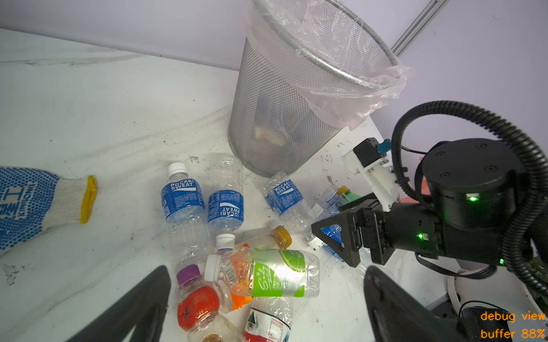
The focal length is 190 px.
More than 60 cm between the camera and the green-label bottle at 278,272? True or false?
False.

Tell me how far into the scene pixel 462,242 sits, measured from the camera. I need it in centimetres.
About 19.4 cm.

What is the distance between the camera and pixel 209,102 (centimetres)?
About 50.9 cm.

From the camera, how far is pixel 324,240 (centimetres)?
About 29.1 cm.

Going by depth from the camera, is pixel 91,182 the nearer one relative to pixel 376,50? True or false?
True.

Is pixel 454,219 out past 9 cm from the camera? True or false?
True.

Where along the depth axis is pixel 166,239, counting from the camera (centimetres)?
About 32.6 cm.

